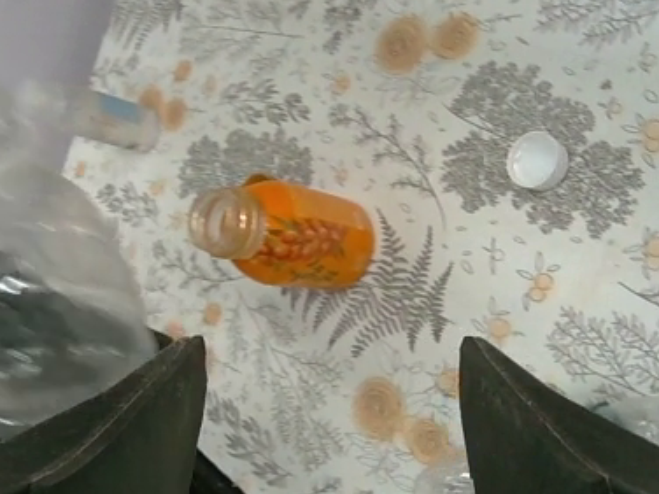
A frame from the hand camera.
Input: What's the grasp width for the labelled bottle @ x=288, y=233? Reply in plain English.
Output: The width across the labelled bottle @ x=288, y=233 works out to 6.0 centimetres.
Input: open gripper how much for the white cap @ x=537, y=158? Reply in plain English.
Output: For the white cap @ x=537, y=158, the width is 3.4 centimetres.
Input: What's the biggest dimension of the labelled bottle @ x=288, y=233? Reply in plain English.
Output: The longest visible dimension of the labelled bottle @ x=288, y=233 is 11.8 centimetres.
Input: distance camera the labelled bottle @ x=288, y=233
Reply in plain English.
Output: The camera sees the labelled bottle @ x=288, y=233 at a depth of 39.3 centimetres.
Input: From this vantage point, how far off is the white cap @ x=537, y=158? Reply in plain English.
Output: From the viewpoint of this photo, the white cap @ x=537, y=158 is 38.5 centimetres away.
